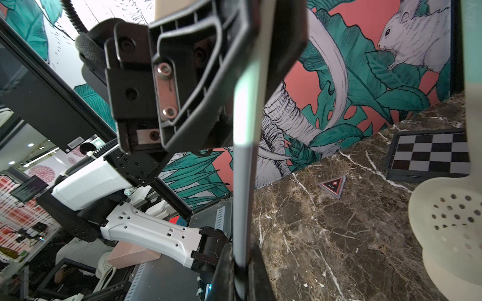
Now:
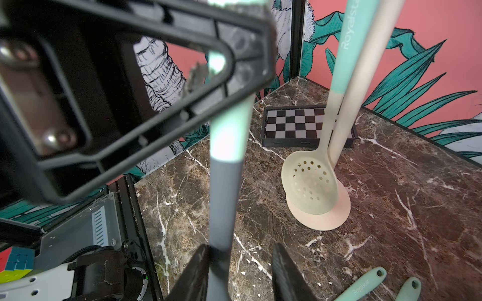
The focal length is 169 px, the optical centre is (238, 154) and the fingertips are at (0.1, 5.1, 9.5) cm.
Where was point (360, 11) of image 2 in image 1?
out of view
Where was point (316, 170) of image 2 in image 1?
[471, 211]
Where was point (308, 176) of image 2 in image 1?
[462, 220]
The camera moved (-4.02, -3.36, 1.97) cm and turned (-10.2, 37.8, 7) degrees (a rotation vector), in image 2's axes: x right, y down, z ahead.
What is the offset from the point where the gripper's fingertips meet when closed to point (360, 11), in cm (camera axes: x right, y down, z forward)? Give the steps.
Same point in image 1: out of view, so can't triangulate
Depth by eye ≈ 11.0 cm
Right of the camera ≈ 7.9 cm
Down from the camera ≈ -8.7 cm
From the fingertips = (right, down, depth) − fingertips = (7.9, -8.7, 11.0) − (0.1, 5.1, 9.5) = (7.8, -13.8, 1.5) cm
Between the fingers? no
